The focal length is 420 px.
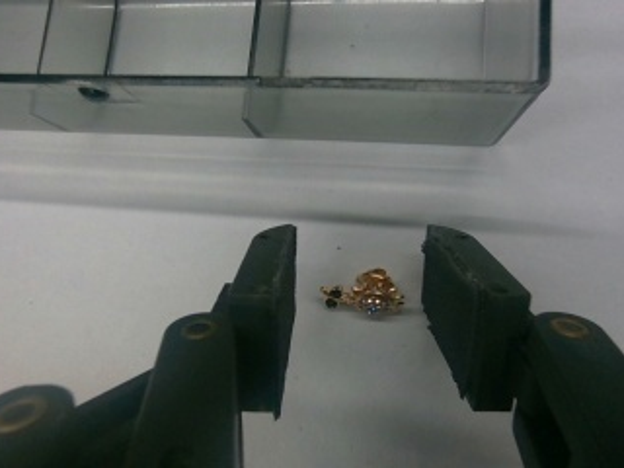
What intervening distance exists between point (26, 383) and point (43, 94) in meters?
0.089

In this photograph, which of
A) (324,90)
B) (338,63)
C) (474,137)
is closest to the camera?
(324,90)

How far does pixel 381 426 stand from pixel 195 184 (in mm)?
87

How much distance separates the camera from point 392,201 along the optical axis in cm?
12.0

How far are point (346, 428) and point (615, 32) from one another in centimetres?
13.3

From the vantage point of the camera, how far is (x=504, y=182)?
115 millimetres

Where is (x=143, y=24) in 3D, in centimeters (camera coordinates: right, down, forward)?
(-5.5, -6.9, 13.9)

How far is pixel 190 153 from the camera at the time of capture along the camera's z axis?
0.132m

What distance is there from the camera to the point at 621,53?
0.115m

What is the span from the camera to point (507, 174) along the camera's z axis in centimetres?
11.5

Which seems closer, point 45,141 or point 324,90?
point 324,90

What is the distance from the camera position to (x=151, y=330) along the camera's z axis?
12.6 cm

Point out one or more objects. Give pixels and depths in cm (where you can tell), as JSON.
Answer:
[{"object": "small gold trinket", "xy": [365, 293], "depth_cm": 11.3}, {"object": "clear box", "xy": [379, 108]}]

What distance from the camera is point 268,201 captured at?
0.126 metres

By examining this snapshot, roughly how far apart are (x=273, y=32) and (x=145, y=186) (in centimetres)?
6.0

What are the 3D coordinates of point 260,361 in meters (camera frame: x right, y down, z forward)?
(-0.008, 0.021, 0.070)

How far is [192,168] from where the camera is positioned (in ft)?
0.430

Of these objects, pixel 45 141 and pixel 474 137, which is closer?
pixel 474 137
